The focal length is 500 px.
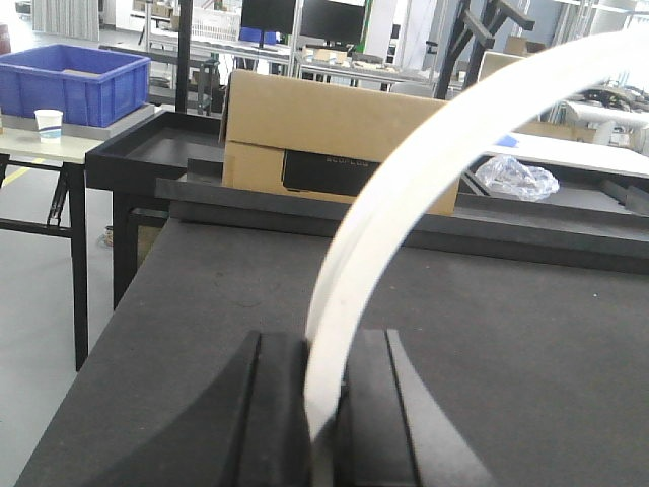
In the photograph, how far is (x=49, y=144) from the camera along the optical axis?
134.8 centimetres

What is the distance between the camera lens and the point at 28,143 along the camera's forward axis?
1330mm

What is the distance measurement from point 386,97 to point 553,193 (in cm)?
125.3

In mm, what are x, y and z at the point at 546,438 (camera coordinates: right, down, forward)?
(268, 249, 576)

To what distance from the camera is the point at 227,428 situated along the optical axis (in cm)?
7.5

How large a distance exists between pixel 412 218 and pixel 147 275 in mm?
739

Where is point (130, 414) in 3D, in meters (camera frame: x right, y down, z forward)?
(-0.189, 0.201, 0.524)

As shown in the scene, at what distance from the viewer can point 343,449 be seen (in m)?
0.075

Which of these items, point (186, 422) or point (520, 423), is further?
point (520, 423)

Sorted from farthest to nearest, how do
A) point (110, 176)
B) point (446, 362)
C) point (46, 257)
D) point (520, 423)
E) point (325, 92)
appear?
point (46, 257) > point (110, 176) > point (325, 92) > point (446, 362) > point (520, 423)

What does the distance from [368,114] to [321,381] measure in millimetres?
867

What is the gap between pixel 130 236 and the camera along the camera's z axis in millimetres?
1495

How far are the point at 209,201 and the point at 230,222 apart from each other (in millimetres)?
60

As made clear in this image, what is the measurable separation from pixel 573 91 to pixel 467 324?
73.1 centimetres

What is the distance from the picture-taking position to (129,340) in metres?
0.631

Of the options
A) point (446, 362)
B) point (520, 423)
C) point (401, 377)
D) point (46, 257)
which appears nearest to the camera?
point (401, 377)

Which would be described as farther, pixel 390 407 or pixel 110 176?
pixel 110 176

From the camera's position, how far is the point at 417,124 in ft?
3.059

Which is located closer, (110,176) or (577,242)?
(577,242)

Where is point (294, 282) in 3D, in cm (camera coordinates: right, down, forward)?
(-2.9, 10.0, 81.1)

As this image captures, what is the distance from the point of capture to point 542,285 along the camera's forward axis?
93.6cm

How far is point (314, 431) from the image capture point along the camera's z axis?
0.284 ft

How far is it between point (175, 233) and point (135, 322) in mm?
273
